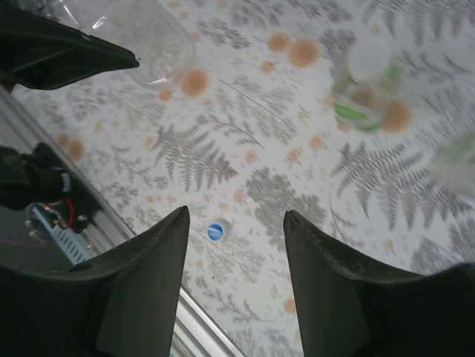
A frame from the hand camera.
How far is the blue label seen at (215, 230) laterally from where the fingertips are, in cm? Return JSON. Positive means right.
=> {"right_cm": -3.2}
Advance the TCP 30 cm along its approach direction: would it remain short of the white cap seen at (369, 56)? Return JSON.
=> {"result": false}
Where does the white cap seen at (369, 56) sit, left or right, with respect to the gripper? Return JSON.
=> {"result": "right"}
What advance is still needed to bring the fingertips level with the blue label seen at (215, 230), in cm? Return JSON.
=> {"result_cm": 13.1}
